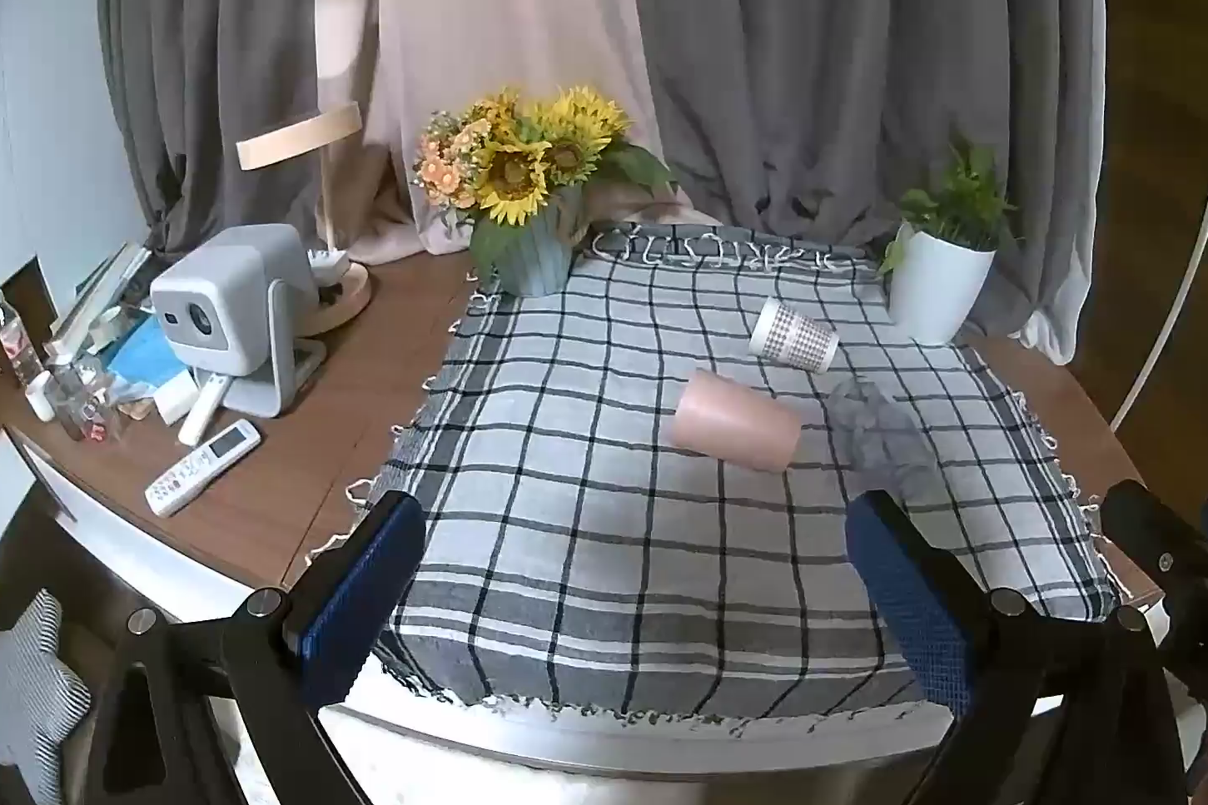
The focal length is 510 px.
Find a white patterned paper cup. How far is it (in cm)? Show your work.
Position in the image: (792, 336)
Endpoints: (783, 365), (805, 316)
Apparent size = √((805 - 783)² + (365 - 316)²) = 54 px
True size ≈ 6.1 cm
Depth = focal length · true size / apparent size = 510 · 6.1 / 54 = 57.6 cm
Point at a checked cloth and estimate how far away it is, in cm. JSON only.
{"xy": [608, 533], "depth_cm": 39.2}
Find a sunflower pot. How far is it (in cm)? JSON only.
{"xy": [529, 250], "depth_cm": 64.1}
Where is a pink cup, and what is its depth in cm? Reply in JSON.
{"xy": [733, 421], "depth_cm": 42.6}
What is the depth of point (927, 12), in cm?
50.5
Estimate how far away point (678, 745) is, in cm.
44.2
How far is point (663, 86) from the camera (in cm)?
68.7
